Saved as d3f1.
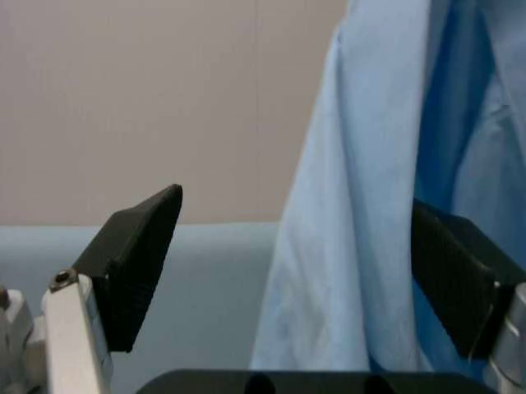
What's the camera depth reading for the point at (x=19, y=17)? 62.0 cm
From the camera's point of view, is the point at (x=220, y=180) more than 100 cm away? no
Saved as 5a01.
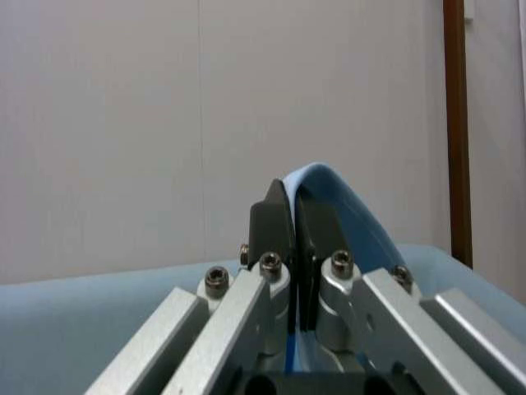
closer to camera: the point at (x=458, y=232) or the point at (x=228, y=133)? the point at (x=228, y=133)
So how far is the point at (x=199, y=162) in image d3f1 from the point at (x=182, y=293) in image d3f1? 24.4 cm
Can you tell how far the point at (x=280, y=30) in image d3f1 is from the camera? 64.3 cm
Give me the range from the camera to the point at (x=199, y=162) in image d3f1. 65.9 cm
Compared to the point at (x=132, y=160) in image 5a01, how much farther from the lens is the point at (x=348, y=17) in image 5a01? 15.5 cm
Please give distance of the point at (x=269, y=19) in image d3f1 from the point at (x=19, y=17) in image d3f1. 58.6 cm
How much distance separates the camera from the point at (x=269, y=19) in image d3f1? 64.1 cm
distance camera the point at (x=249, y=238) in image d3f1 66.0 cm
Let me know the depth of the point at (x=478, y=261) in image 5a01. 89.8 cm
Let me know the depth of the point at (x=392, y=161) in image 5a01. 83.2 cm
